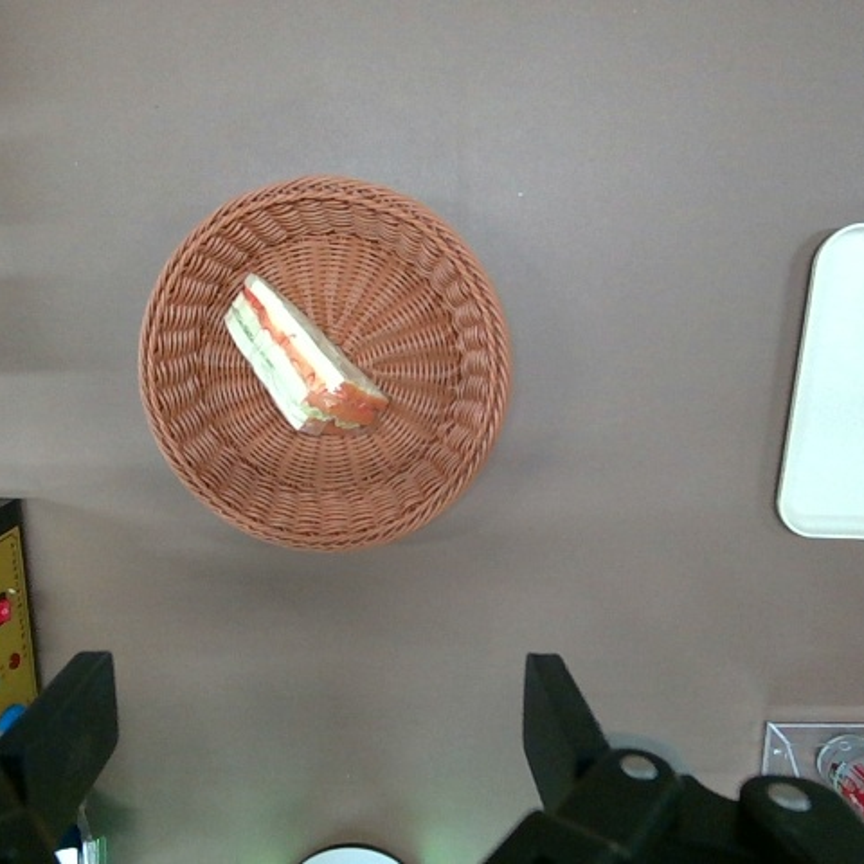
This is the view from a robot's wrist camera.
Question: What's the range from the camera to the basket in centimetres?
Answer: 56.8

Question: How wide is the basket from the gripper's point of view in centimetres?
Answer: 28.9

